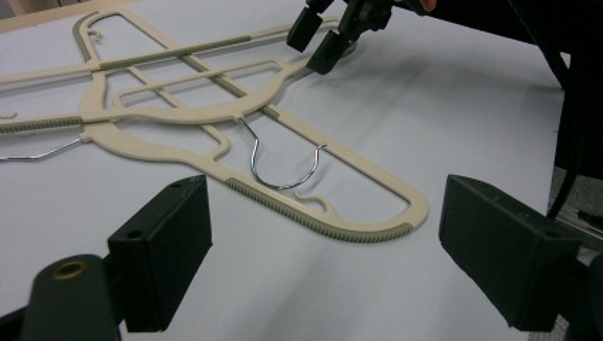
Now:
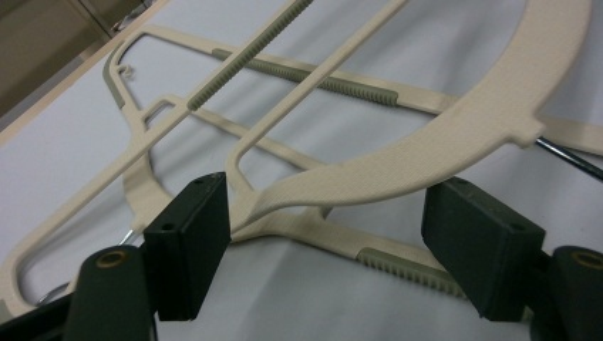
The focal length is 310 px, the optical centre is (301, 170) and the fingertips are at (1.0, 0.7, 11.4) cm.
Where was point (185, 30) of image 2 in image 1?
[154, 25]
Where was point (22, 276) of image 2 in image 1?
out of view
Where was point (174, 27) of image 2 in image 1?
[146, 20]
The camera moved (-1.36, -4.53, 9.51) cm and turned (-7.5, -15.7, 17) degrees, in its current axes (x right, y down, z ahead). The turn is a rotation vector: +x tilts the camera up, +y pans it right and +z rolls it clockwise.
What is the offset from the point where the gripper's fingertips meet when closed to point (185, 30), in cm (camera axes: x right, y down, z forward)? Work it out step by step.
Match in image 1: (154, 25)
Lens distortion: small, but the shift is too small to rely on once the turn is undone
Estimated depth ~ 27.8 cm
Right of the camera ~ -10.5 cm
Down from the camera ~ -12.7 cm
From the fingertips = (right, down, depth) - fingertips = (-10.5, -12.7, 27.8) - (1.0, 0.7, 11.4) = (-11.5, -13.4, 16.4) cm
Between the fingers? no
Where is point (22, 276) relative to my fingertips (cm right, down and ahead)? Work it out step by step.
Match in image 1: out of view, so can't triangulate
Estimated depth ~ 16.4 cm
Right of the camera ~ -15.0 cm
Down from the camera ~ 5.7 cm
From the fingertips = (right, down, depth) - fingertips = (-15.0, 5.7, 16.4) - (1.0, 0.7, 11.4) = (-16.0, 5.0, 5.0) cm
Between the fingers? no
